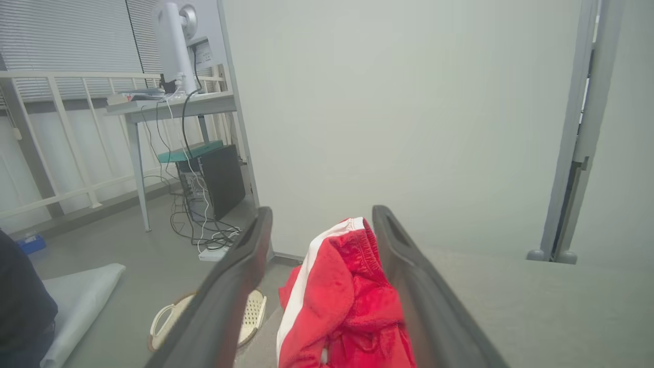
### Please report the distance between the lens and the spot at pixel x=204, y=240. I need it in inches.
56.0

### Please report the distance between the lens and the garment located at x=340, y=301. I need it in inches.
11.0

### Please report the distance between the lens and the spot at pixel x=194, y=232. I need it in inches.
60.7

### Please report the distance between the lens and the spot at pixel x=256, y=157. I need it in inches.
37.5

### Please report the distance between the lens and the spot at pixel x=123, y=201. I need it in inches.
78.1

### Please report the distance between the lens and the spot at pixel x=307, y=347. I need it in inches.
9.9

### Compute the depth of the spot at pixel x=493, y=191 in camera coordinates. I need it in inches.
26.4

### Estimate the camera's range to the spot at pixel x=597, y=281. I need it in inches.
14.7

